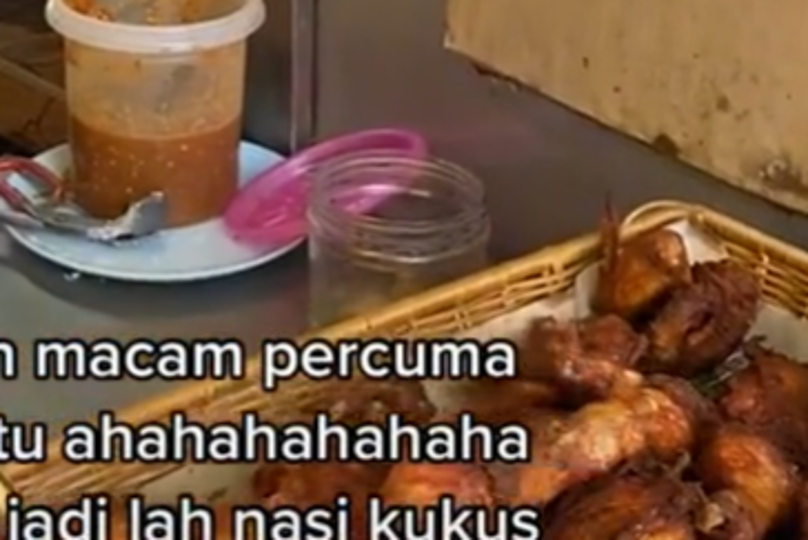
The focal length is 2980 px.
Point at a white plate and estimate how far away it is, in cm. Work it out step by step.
Location: (158, 247)
Opposite edges: (18, 245), (300, 243)
Apparent span = sqrt((300 - 18)^2 + (245 - 243)^2) = 282 px
True span ≈ 20.6 cm
Distance from the camera = focal length * true span / apparent span = 2980 * 20.6 / 282 = 217.7 cm
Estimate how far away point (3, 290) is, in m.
2.15
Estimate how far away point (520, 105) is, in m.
2.23
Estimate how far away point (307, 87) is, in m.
2.44
